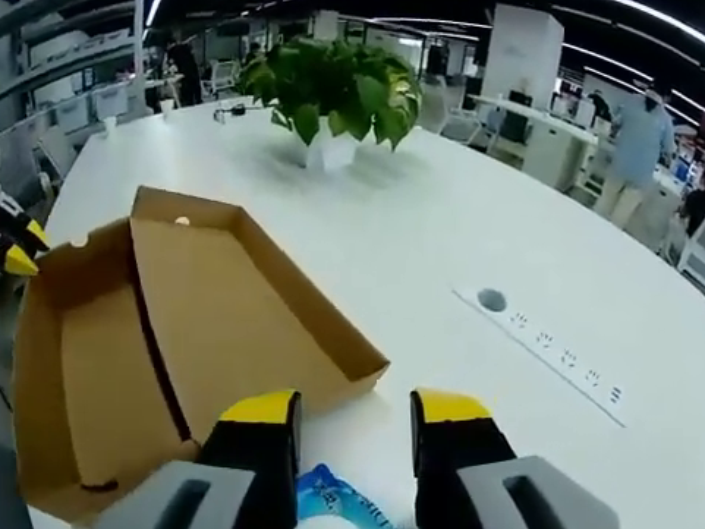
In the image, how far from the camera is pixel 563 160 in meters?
2.220

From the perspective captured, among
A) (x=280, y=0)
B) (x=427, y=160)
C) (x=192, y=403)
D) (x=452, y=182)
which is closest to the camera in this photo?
(x=192, y=403)

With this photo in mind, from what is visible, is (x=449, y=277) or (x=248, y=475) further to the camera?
(x=449, y=277)

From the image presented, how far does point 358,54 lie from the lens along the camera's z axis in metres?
0.465

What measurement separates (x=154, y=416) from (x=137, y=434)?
2.6 centimetres

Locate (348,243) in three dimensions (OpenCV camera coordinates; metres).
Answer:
(-0.006, -0.029, 0.437)

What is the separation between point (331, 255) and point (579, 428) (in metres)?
0.371

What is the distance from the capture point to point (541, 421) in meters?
0.233

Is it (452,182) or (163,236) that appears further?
(452,182)

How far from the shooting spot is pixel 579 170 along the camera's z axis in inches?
98.19

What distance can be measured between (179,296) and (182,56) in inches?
234.89

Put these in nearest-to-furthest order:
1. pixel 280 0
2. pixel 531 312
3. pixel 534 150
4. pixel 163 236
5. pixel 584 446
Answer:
pixel 584 446 → pixel 163 236 → pixel 531 312 → pixel 534 150 → pixel 280 0

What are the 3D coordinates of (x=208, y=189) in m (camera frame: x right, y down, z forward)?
(-0.282, -0.145, 0.549)

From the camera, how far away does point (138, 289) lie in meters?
0.324

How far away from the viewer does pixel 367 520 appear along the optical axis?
145mm

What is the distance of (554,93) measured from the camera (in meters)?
3.942

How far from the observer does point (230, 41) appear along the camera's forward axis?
4619 mm

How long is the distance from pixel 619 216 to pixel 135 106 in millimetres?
3706

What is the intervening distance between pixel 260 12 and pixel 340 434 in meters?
7.213

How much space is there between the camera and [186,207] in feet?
1.151

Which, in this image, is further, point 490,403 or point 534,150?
point 534,150

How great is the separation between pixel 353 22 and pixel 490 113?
3.620m

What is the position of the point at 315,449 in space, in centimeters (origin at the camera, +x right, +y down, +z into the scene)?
(-3.0, 14.9, 21.6)
